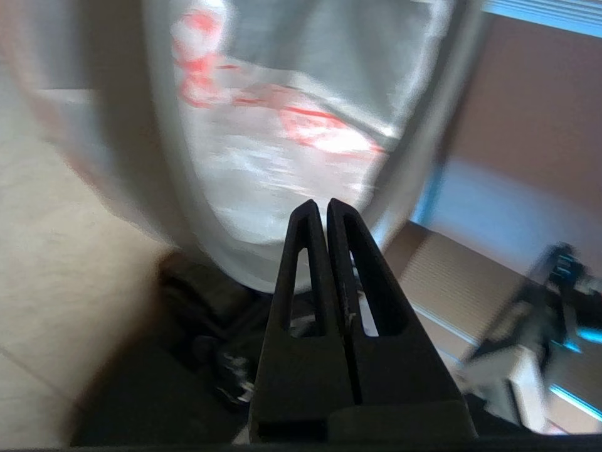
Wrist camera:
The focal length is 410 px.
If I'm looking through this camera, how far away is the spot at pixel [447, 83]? 26.0 centimetres
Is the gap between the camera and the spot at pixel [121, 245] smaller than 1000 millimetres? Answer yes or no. Yes
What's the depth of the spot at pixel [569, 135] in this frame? 100.1 centimetres
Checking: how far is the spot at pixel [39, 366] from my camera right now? 46.8 centimetres
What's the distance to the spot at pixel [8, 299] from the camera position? 39.7 centimetres
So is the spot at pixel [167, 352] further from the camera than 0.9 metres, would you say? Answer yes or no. No
